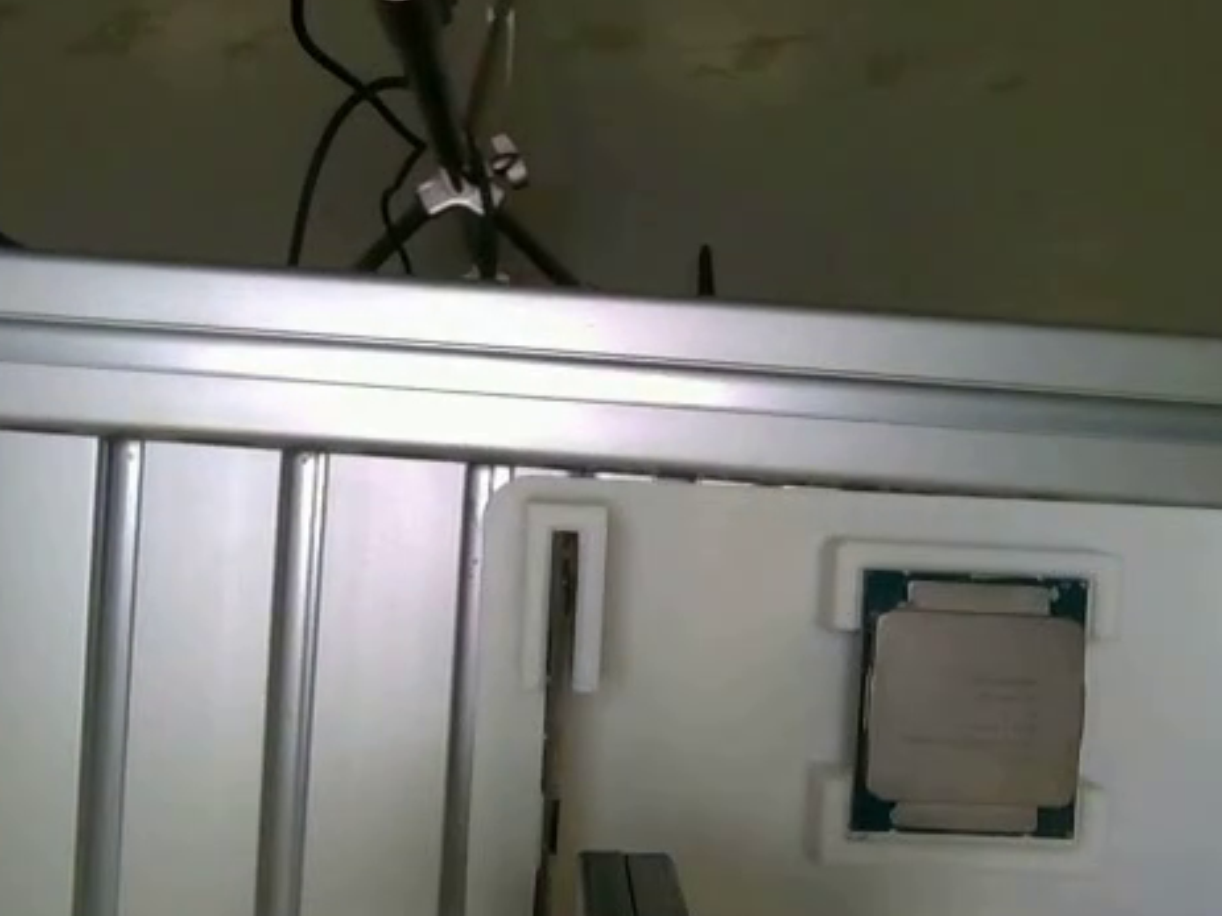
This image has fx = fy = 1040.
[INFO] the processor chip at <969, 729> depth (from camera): 8 inches.
